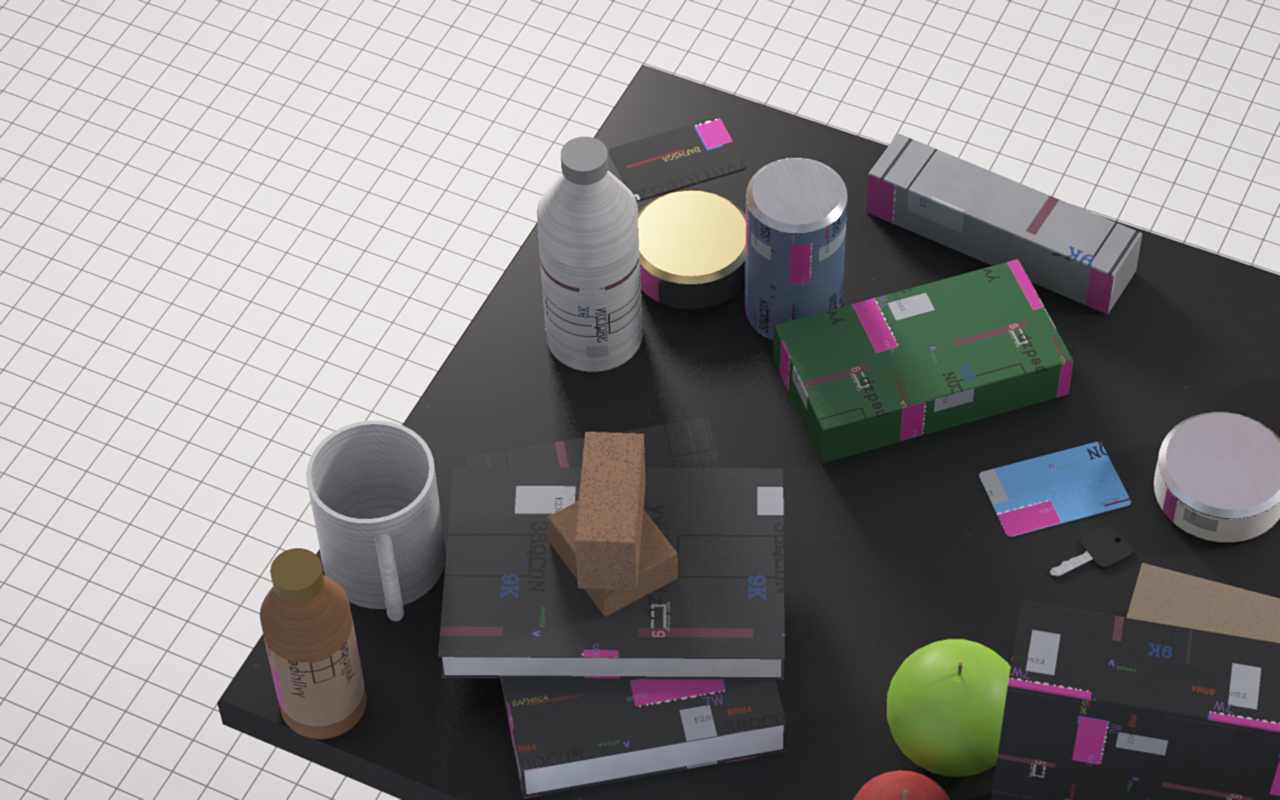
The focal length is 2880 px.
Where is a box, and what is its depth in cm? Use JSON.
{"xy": [921, 360], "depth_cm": 189.7}
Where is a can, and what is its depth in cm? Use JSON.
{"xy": [794, 242], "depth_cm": 186.8}
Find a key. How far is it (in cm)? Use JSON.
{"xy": [1098, 550], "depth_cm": 184.2}
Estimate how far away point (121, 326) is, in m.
2.945
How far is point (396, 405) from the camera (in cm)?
287.4
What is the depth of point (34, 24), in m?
3.217
